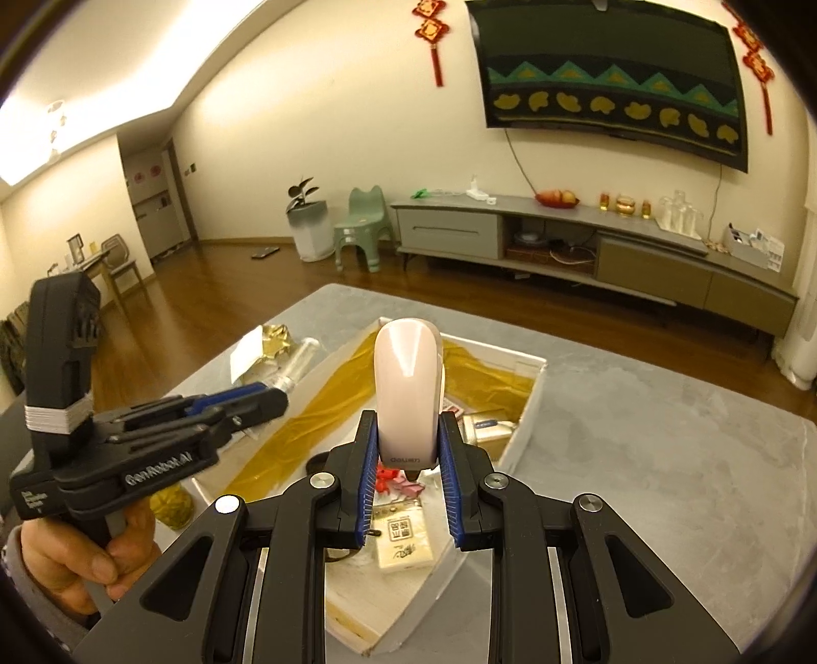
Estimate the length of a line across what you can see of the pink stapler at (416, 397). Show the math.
Actual size ≈ 2.4 cm
Edge pixels: (376, 400), (443, 396)
Size in pixels = sqrt((443 - 376)^2 + (400 - 396)^2) = 67 px
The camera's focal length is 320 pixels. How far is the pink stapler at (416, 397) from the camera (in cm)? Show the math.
Distance = focal length * actual size / size in pixels = 320 * 2.4 / 67 = 11.5 cm
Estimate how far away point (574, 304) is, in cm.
139.6
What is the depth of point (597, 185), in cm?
126.2
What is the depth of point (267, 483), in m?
0.31
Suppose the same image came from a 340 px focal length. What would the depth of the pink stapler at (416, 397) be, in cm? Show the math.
Distance = focal length * actual size / size in pixels = 340 * 2.4 / 67 = 12.2 cm
